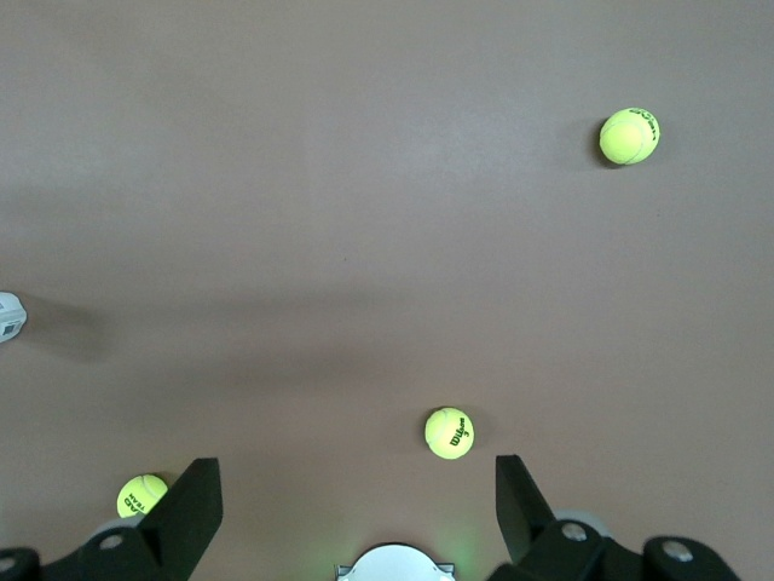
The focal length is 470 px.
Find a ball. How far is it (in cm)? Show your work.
Pixel: (630, 136)
Edges: (630, 108), (630, 164)
Size in the image = 164 - 108 = 56 px
Real size ≈ 6.5 cm
Depth = focal length × real size / size in the image = 470 × 6.5 / 56 = 54.6 cm
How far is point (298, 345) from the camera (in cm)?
67.4
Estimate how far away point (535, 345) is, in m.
0.665
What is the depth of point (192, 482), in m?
0.135
